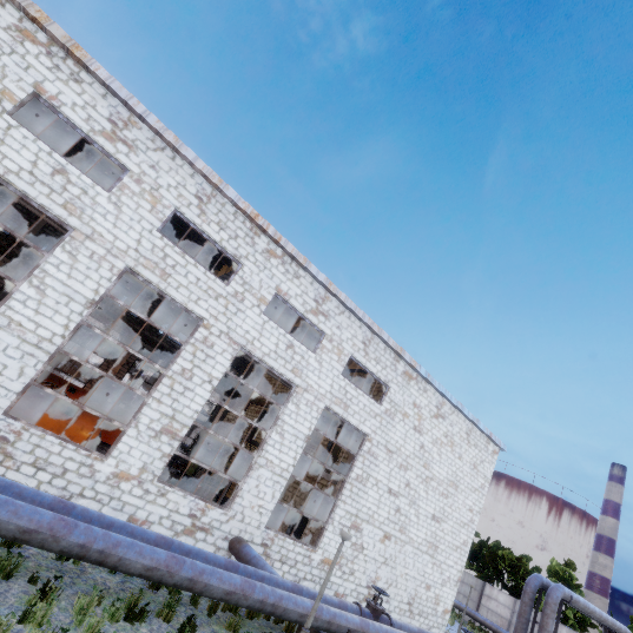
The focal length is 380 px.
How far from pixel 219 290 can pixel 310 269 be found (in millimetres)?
3834

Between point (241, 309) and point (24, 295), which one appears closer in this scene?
point (24, 295)

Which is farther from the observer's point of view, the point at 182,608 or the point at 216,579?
the point at 182,608

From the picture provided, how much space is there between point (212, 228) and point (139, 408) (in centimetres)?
650

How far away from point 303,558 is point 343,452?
5.24m

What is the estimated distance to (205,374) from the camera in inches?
514

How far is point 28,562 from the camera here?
775 cm

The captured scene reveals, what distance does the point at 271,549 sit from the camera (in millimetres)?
13887

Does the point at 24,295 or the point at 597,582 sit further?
the point at 597,582

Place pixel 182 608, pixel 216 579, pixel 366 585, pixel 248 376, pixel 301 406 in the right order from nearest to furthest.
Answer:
pixel 216 579 → pixel 182 608 → pixel 301 406 → pixel 366 585 → pixel 248 376

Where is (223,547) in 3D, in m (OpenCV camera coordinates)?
(-3.21, 8.06, 12.90)

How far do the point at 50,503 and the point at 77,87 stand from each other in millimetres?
11305

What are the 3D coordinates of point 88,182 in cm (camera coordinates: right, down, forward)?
(-669, -393, 1161)

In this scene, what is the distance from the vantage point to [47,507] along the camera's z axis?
25.2 feet

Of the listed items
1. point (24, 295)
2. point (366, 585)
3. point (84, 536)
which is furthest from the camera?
point (366, 585)

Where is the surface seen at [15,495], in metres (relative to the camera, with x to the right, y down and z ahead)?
(-5.83, 3.51, 7.44)

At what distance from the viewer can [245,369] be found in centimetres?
3316

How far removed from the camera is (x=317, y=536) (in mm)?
15323

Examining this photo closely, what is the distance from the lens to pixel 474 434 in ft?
70.1

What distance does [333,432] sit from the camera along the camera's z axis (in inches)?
793

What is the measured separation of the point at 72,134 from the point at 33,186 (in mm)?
6224

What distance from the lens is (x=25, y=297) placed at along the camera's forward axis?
10542 millimetres

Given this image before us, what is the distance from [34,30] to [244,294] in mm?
9292
